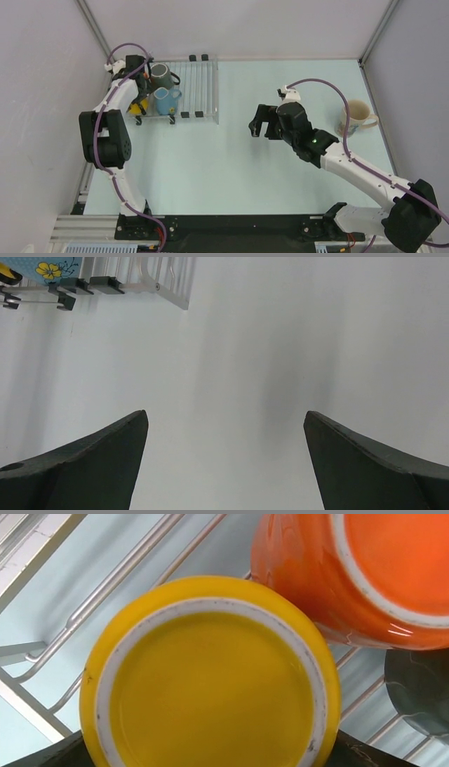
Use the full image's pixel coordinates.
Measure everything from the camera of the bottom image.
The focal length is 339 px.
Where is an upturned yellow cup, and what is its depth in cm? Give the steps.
Location: (208, 710)
Edges: (79, 704), (340, 704)
Apparent span = 340 - 79 = 261 px
Real span: about 7.9 cm
Distance = focal length * real span / apparent span = 339 * 7.9 / 261 = 10.3 cm
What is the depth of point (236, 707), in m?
0.103
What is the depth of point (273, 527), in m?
0.125
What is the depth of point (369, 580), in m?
0.093
